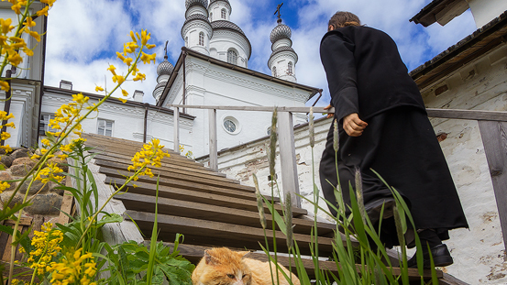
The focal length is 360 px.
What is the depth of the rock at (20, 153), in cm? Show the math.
Edge pixels: (9, 155), (28, 151)
True size ~ 34.3 cm
Size in the image = sqrt((28 - 9)**2 + (155 - 151)**2) = 19 px
Depth = focal length * true size / size in the image = 360 * 34.3 / 19 = 649.9 cm
